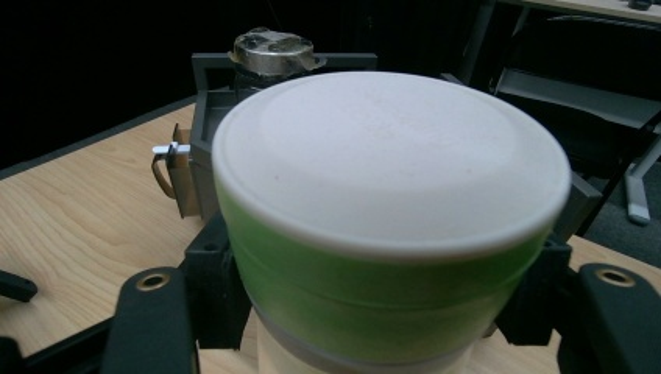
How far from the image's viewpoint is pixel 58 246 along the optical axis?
337mm

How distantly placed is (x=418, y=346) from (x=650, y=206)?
2121mm

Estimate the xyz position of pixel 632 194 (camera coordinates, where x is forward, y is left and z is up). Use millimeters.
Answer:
(1558, -1406, -28)

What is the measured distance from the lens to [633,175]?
5.510ft

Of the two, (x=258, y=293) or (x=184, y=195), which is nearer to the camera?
(x=258, y=293)

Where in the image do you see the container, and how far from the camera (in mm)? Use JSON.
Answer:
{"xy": [390, 234], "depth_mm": 46}

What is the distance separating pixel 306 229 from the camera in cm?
4.6

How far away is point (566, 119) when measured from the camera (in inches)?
50.71

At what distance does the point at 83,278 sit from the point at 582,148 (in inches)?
53.31

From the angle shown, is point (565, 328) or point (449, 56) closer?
point (565, 328)

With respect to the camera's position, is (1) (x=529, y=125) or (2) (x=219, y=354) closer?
(1) (x=529, y=125)

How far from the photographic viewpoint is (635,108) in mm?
1390

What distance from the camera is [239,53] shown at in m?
0.24

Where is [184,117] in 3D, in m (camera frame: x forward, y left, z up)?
(0.563, 0.241, 0.118)

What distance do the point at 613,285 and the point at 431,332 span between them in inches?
1.44

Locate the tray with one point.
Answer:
(208, 74)

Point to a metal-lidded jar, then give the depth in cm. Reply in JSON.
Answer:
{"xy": [273, 52], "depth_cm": 23.8}

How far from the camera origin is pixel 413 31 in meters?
1.93

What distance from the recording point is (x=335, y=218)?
0.157ft

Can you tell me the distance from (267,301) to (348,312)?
0.057ft
